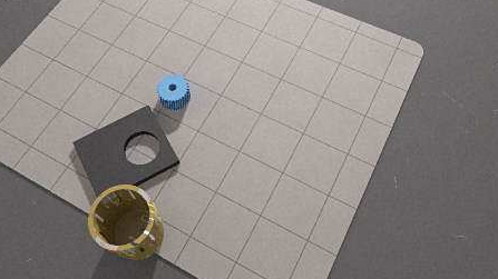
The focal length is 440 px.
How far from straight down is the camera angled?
Around 24°
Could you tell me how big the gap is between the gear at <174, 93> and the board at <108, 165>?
Around 0.5 inches
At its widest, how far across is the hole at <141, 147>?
Around 1.4 inches
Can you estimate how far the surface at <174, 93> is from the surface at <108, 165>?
Around 3.8 inches
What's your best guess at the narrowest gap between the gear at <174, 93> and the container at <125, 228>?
Around 4.2 inches
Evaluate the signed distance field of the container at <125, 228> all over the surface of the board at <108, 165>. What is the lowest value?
Around 0.7 inches
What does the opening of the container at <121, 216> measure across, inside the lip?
Around 1.8 inches
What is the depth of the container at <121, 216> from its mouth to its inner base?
Around 2.2 inches
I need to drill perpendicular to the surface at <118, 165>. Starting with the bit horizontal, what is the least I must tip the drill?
Around 90°
